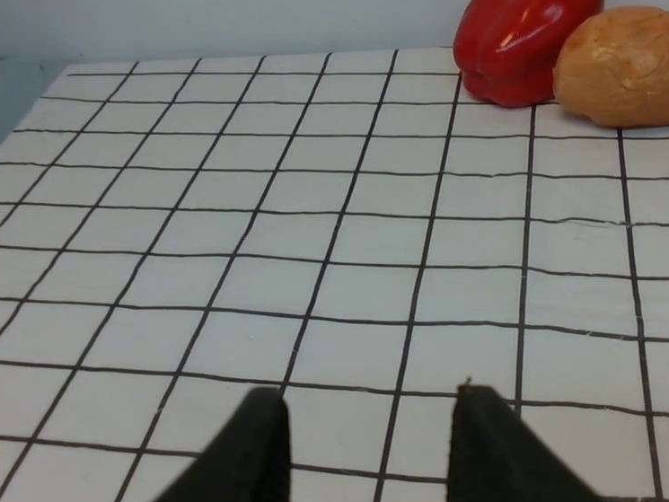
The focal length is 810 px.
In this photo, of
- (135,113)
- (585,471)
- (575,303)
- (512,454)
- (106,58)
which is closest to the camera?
(512,454)

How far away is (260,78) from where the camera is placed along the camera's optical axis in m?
0.524

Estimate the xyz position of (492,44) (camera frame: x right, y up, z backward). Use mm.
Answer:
(86, 112, -437)

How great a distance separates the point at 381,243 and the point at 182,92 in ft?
0.687

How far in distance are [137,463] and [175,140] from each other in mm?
228

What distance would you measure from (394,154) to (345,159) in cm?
2.7

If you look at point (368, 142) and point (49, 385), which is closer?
point (49, 385)

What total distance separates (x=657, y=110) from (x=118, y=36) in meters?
0.353

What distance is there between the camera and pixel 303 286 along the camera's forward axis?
0.364m

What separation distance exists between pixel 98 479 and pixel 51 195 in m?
0.200

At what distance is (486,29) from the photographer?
442 millimetres

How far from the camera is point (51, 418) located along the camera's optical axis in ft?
1.057

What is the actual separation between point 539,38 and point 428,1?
4.21 inches

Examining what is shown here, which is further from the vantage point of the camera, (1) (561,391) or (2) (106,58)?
(2) (106,58)

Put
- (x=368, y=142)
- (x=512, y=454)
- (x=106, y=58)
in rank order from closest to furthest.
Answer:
1. (x=512, y=454)
2. (x=368, y=142)
3. (x=106, y=58)

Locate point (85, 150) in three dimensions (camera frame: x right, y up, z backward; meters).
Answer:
(-0.146, 0.059, -0.480)

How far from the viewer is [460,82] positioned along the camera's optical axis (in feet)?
1.606

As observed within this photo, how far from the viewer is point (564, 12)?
0.427m

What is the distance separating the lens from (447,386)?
30.9cm

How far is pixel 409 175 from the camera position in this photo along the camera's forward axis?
0.421 metres

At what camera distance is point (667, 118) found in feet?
1.359

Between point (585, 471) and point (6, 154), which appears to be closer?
point (585, 471)

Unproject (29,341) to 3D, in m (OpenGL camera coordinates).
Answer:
(-0.133, -0.039, -0.358)
